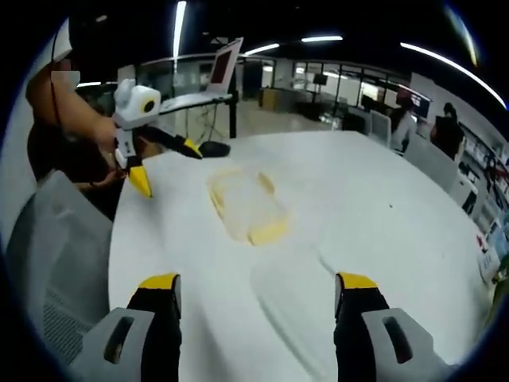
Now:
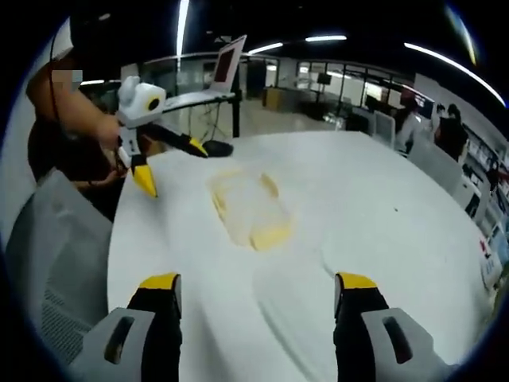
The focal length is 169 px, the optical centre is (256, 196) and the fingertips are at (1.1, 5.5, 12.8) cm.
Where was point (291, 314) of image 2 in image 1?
[290, 308]
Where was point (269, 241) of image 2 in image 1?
[266, 237]
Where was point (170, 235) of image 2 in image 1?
[166, 237]
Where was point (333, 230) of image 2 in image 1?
[329, 227]
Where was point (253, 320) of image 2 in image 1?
[253, 317]
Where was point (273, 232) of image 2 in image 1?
[270, 228]
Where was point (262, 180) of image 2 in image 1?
[259, 179]
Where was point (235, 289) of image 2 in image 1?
[233, 284]
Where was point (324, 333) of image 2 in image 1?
[324, 329]
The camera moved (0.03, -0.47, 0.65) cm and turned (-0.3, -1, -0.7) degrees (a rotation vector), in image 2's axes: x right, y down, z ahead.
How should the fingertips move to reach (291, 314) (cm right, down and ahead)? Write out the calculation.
Same point in image 1: (290, 308)
Lens distortion: too large to triangulate
Depth ≈ 16.0 cm
Right of the camera ≈ 4.1 cm
Down from the camera ≈ 14.0 cm
Offset = (right, down, depth) - fingertips = (4.1, 14.0, 16.0) - (1.1, 5.5, 12.8) = (3.0, 8.5, 3.2) cm
Would closing now pinch that exact spot? no
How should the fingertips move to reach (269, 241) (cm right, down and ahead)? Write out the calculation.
Same point in image 1: (266, 237)
Lens distortion: small
Corrected for the turn = (266, 237) rotated by (0.3, 1, 0.7) degrees = (268, 236)
Shift in y = 236 - 241 = -5 px, too small to triangulate
Depth ≈ 24.3 cm
Right of the camera ≈ 1.8 cm
Down from the camera ≈ 6.7 cm
Offset = (right, down, depth) - fingertips = (1.8, 6.7, 24.3) - (1.1, 5.5, 12.8) = (0.7, 1.2, 11.5) cm
Would closing now pinch that exact spot? no
